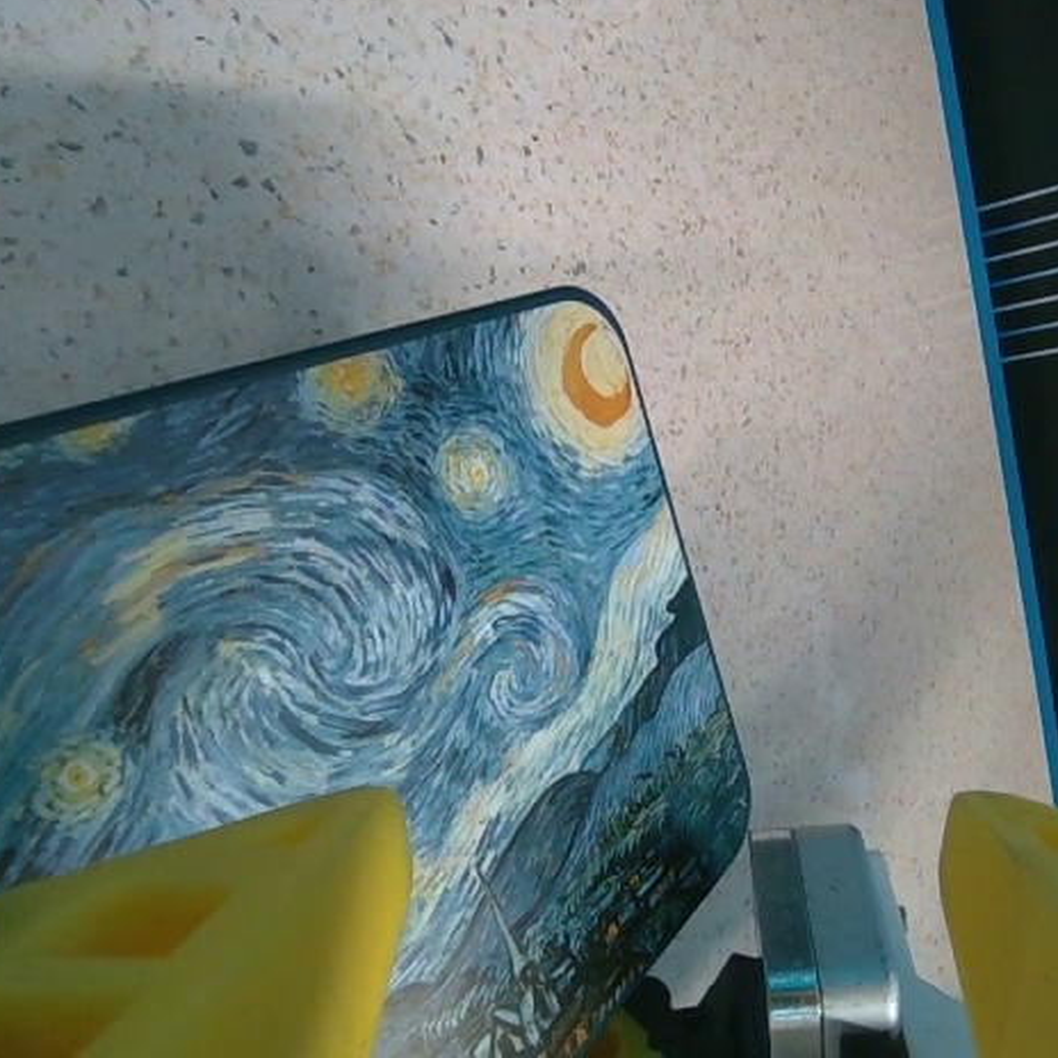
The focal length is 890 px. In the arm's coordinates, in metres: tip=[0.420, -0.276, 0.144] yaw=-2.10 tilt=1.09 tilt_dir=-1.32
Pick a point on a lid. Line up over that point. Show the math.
Lid: at (320, 625)
Going straight down, the gripper lands at: (138, 764)
Error right in the image ≈ -0.009 m (measured in the arm's xy plane; from this camera angle, the point appears right of the landing spot)
Error up in the image ≈ 0.024 m
Image right, in the arm's axes = (cos(yaw), sin(yaw)) = (cos(-2.10), sin(-2.10)) = (-0.505, -0.863)
Image up, in the arm's axes = (-sin(yaw), cos(yaw)) = (0.863, -0.505)
Move = error right × image right + error up × image up = -0.009 × (-0.505, -0.863) + 0.024 × (0.863, -0.505) = (0.025, -0.004) m
Target = tip + move = (0.420, -0.276) + (0.025, -0.004) = (0.445, -0.280) m
Length of the move = √(0.025² + (-0.004)²) = 0.025 m
Lined up before the move (within 0.02 m)? 0.025 ≥ 0.02, so no
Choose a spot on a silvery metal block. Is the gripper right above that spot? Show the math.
Silvery metal block: at (826, 945)
Going straight down, the gripper lands at: (138, 764)
Error right in the image ≈ 0.075 m
Error up in the image ≈ -0.030 m
Image right, in the arm's axes = (cos(yaw), sin(yaw)) = (cos(-2.10), sin(-2.10)) = (-0.505, -0.863)
Image up, in the arm's axes = (-sin(yaw), cos(yaw)) = (0.863, -0.505)
Move = error right × image right + error up × image up = 0.075 × (-0.505, -0.863) + (-0.030) × (0.863, -0.505) = (-0.064, -0.050) m
Target = tip + move = (0.420, -0.276) + (-0.064, -0.050) = (0.356, -0.326) m
Length of the move = √((-0.064)² + (-0.050)²) = 0.081 m
Lined up (within 0.02 m)? 0.081 ≥ 0.02, so no
